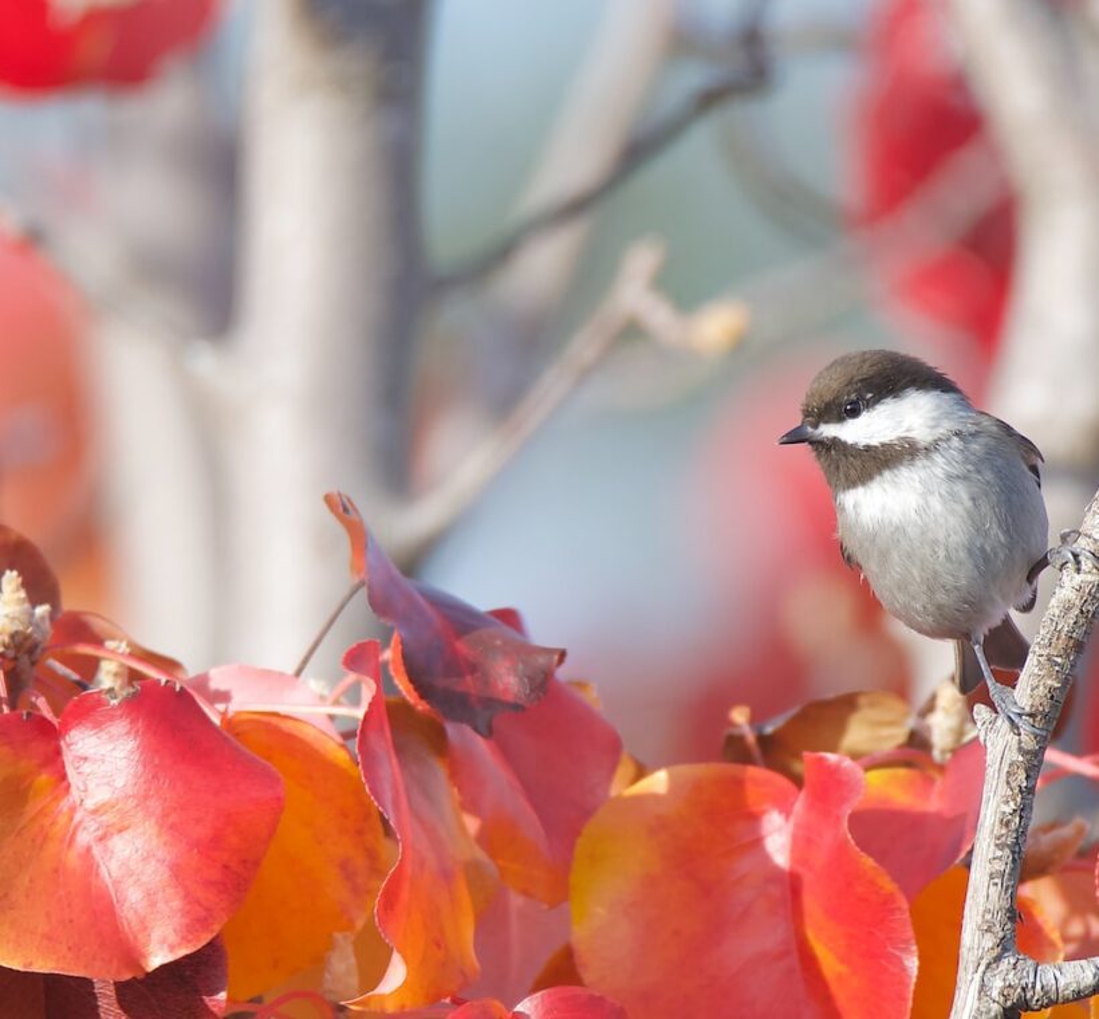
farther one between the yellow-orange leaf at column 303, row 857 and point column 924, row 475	point column 924, row 475
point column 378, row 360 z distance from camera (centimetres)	78.3
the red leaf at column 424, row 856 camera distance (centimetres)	53.0
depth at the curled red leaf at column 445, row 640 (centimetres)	55.4
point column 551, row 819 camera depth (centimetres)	57.9
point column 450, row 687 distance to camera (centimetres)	54.4
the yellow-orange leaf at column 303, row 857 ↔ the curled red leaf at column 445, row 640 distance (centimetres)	5.7
